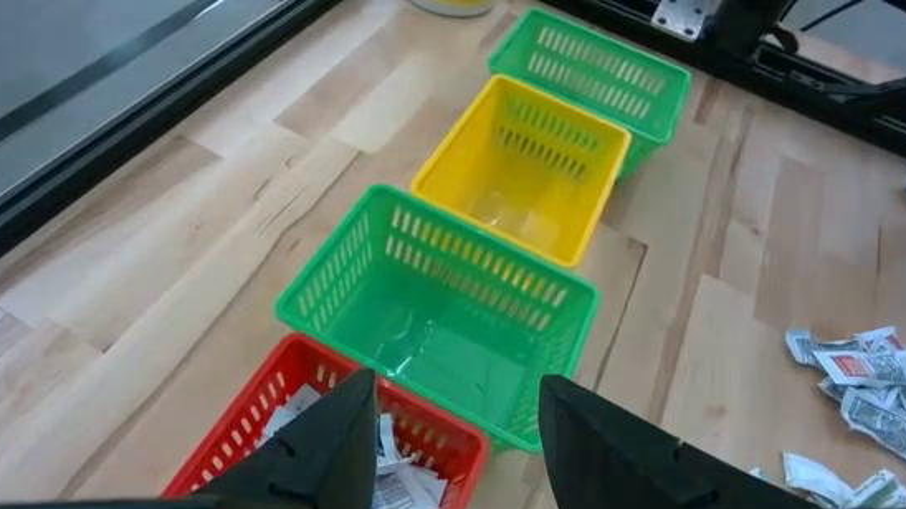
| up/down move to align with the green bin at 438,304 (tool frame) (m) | down 0.07 |
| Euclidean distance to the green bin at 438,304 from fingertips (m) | 0.25 |
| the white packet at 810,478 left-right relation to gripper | right |
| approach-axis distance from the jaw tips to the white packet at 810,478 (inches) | 7 |
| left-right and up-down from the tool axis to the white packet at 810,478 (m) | right 0.23 and down 0.15 |
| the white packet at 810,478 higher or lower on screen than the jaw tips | lower |
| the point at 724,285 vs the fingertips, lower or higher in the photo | higher |
